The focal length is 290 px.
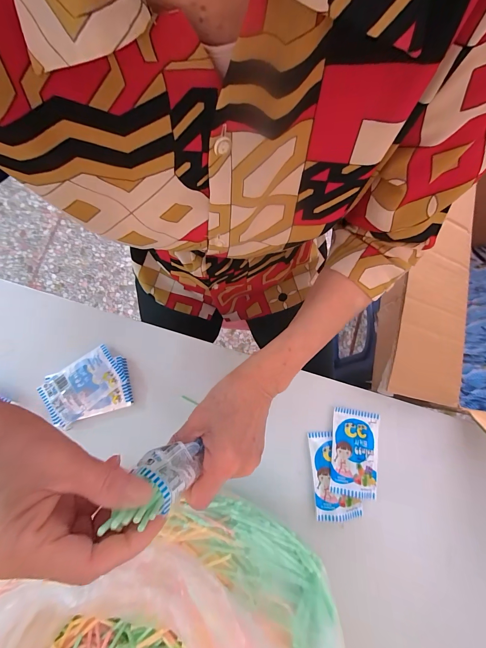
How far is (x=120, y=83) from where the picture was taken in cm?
18.3

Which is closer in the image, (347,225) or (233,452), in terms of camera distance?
(233,452)

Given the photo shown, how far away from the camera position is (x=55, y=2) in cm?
13.4

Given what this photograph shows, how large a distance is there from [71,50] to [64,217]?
1.275 meters

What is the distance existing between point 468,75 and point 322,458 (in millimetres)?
383

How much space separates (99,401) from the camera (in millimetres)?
380

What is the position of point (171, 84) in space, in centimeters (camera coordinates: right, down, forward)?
(-4.5, -15.2, 18.3)

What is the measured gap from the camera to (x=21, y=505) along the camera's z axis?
148 millimetres

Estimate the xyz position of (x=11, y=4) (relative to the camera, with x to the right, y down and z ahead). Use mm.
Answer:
(-116, -160, 144)

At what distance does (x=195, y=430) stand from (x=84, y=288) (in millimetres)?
1094

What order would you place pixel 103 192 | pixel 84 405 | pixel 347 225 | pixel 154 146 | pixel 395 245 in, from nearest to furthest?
pixel 154 146
pixel 103 192
pixel 395 245
pixel 347 225
pixel 84 405

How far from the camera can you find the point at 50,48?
0.151m

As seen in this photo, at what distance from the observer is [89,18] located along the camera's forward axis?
0.132m

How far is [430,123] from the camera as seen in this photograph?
0.620 ft

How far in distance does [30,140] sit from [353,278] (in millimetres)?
279

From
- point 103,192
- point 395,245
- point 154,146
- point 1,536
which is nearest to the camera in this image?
point 1,536

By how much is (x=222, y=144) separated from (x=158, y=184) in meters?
0.065

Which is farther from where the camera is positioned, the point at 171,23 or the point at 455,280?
the point at 455,280

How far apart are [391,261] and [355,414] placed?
0.703 feet

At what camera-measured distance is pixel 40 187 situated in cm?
22.1

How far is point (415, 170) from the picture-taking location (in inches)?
8.49

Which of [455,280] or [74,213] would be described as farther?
[455,280]

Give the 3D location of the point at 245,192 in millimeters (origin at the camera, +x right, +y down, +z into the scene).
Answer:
(2, -107, 234)
